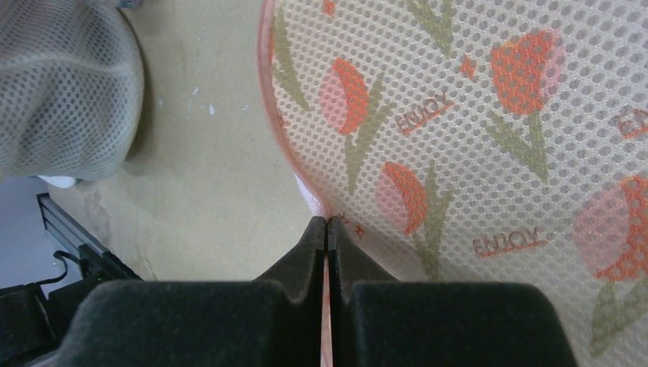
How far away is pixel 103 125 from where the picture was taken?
0.846 ft

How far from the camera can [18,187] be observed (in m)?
0.562

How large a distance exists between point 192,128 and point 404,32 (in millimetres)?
192

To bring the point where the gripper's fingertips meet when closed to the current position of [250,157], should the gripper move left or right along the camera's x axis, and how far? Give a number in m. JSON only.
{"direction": "left", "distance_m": 0.052}

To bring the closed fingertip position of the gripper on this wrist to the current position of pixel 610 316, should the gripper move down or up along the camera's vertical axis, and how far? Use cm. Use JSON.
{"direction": "down", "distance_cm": 2.5}

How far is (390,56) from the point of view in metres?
0.122

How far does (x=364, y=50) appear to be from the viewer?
0.414 feet

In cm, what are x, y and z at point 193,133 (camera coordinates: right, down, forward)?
(-10.6, -4.2, 25.6)

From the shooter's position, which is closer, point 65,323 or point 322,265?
point 322,265

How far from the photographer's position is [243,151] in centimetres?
22.5

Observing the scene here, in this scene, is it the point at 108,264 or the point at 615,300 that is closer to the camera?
the point at 615,300

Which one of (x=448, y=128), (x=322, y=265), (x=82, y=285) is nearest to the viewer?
(x=322, y=265)

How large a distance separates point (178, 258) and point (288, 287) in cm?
29.4

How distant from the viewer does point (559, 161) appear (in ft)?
0.334

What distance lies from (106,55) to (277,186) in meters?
0.182

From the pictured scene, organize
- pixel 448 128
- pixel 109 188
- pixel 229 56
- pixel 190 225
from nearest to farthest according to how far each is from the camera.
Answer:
pixel 448 128
pixel 229 56
pixel 190 225
pixel 109 188

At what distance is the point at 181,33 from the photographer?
9.23 inches

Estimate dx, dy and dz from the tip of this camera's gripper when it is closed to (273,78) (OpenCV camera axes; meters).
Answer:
(-0.024, -0.066, 0.001)

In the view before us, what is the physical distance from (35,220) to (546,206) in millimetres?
788

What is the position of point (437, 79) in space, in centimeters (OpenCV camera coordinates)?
(3.8, -3.8, 11.6)

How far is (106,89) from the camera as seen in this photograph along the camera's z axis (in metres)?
0.253

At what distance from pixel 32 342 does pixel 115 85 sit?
305mm

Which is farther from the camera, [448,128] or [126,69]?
[126,69]

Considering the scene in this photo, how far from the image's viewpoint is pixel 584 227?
102 mm

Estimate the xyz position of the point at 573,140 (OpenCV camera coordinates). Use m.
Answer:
(0.074, -0.014, 0.099)

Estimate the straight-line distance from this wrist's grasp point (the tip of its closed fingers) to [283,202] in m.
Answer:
0.071

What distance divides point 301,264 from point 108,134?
25.4 centimetres
